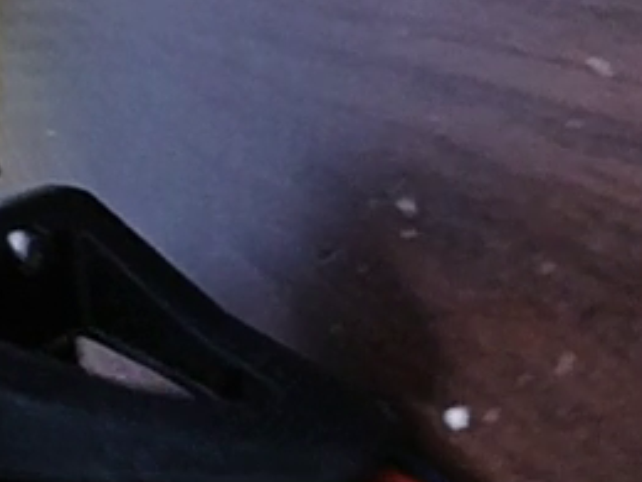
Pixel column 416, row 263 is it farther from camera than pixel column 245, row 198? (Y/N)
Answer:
N
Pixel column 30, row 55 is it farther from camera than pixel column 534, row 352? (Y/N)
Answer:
Y
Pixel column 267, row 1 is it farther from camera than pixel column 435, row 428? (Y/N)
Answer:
Y
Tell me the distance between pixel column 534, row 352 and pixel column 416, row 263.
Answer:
approximately 2.3 cm
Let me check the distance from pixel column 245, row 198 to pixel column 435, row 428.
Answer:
approximately 6.2 cm
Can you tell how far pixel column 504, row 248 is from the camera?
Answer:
approximately 9.1 cm
